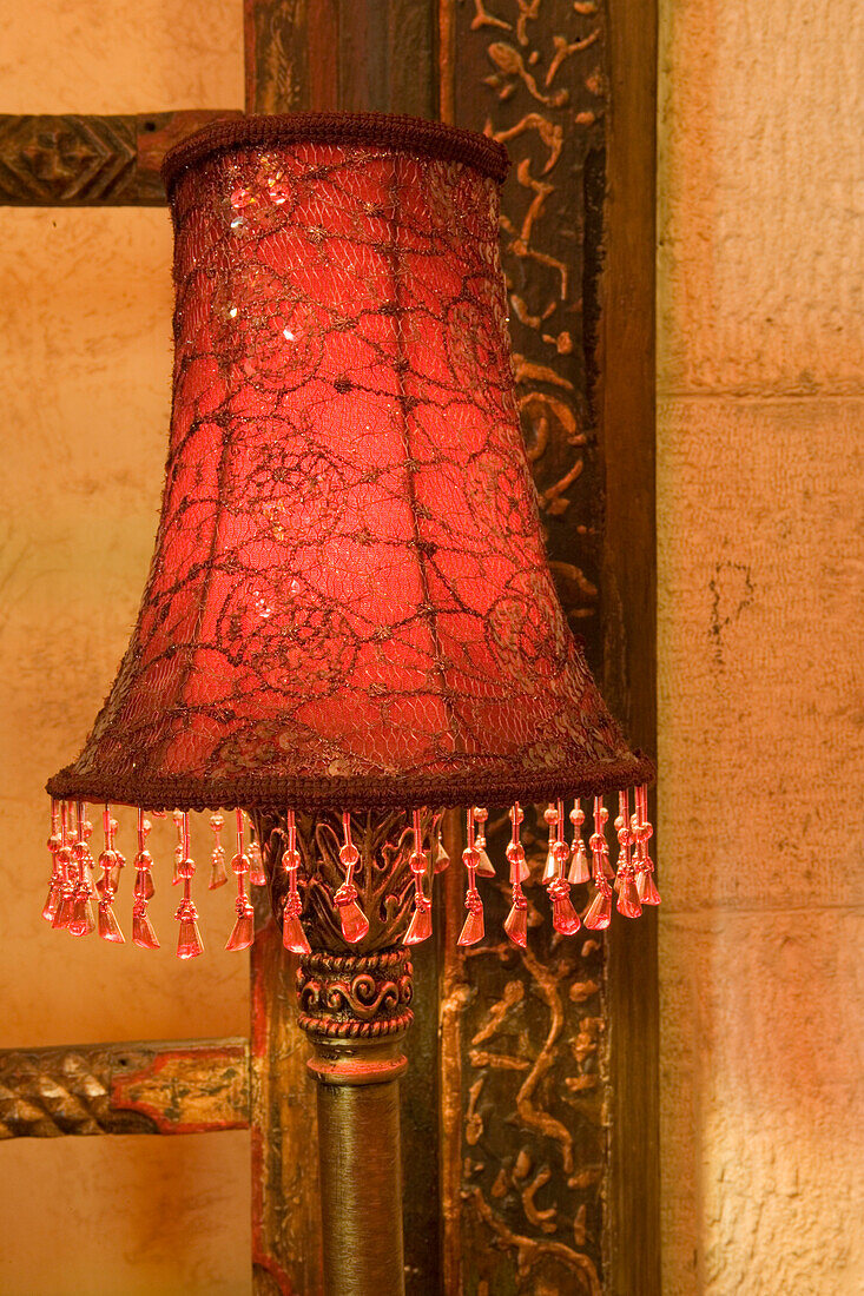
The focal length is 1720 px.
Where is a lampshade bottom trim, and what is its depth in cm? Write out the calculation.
Location: (348, 916)
Endpoints: (52, 884), (648, 868)
Size in the image = sqrt((648 - 52)^2 + (884 - 868)^2) = 596 px
Actual size: about 23.1 cm
Distance = focal length * actual size / size in the image = 1720 * 23.1 / 596 = 66.7 cm
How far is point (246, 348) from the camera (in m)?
0.657
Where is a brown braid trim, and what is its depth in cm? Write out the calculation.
Location: (353, 788)
Endpoints: (52, 793), (654, 778)
Size in the image = sqrt((654 - 52)^2 + (793 - 778)^2) = 602 px
Actual size: about 21.4 cm
Distance = focal length * actual size / size in the image = 1720 * 21.4 / 602 = 61.1 cm
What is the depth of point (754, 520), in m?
0.936
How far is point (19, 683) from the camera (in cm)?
95.7
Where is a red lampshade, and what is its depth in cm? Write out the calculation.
Location: (344, 497)
Endpoints: (329, 119), (360, 808)
Size in the image = sqrt((360 - 329)^2 + (808 - 119)^2) = 690 px
Actual size: about 26.1 cm
Distance = focal length * actual size / size in the image = 1720 * 26.1 / 690 = 65.1 cm
